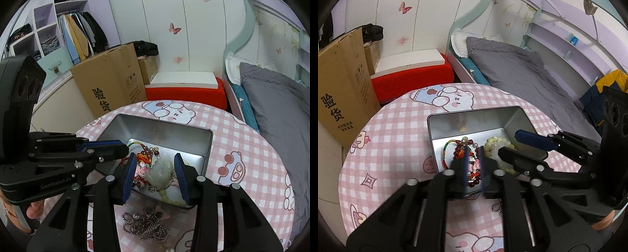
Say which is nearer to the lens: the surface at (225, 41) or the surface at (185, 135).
The surface at (185, 135)

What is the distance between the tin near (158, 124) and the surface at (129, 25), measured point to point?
Around 52.4 inches

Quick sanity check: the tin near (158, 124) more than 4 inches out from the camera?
Yes

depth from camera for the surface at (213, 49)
Around 35.8 inches

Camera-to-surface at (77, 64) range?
Around 28.0 inches

